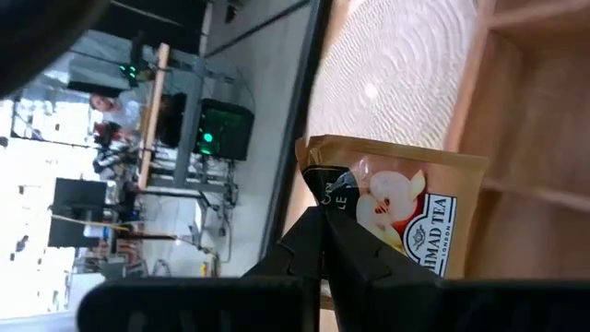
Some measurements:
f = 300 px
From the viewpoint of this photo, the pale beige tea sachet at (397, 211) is 0.104 meters away.
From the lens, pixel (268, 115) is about 2.341 meters away.
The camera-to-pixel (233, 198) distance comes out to 2.721 meters.
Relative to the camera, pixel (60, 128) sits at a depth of 3.229 meters.
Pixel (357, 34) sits 0.291 meters from the camera.
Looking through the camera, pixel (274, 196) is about 0.378 meters away.
